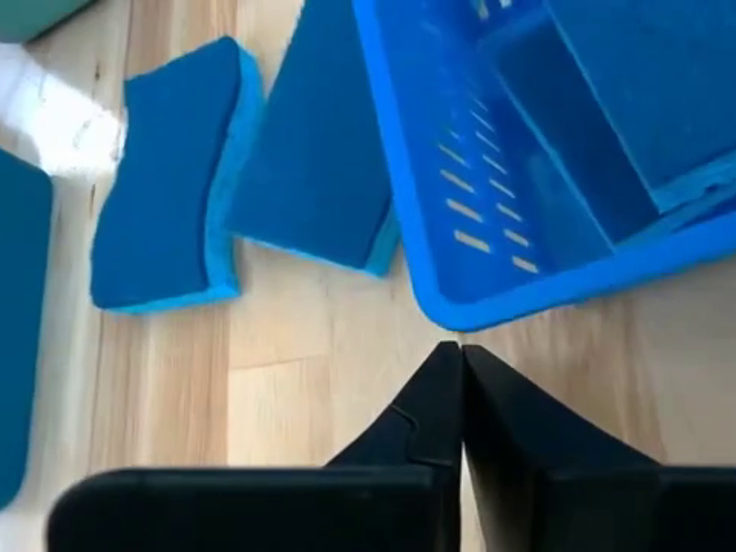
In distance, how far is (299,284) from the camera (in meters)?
0.17

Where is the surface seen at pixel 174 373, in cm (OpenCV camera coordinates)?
(-7.4, 3.7, 19.8)

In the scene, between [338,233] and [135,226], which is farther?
[135,226]

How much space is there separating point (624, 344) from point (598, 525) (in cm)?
8.5

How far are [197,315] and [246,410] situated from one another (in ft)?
0.15

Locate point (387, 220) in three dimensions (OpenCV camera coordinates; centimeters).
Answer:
(0.6, -1.7, 14.8)

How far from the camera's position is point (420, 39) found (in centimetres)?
10.9

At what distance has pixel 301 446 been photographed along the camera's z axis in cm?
15.9

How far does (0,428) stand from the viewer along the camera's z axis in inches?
8.93

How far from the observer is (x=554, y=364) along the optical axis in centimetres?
12.3

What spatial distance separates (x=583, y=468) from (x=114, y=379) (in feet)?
0.68

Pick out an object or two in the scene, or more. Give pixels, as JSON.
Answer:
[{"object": "blue sponge", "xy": [690, 92]}]

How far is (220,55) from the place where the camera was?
0.672 ft

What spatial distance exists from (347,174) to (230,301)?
0.221 feet

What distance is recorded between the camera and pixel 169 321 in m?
0.21

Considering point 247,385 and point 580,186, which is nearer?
point 580,186

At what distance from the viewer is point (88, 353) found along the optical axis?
23.0cm

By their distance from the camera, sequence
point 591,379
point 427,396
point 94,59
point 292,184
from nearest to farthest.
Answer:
point 427,396
point 591,379
point 292,184
point 94,59
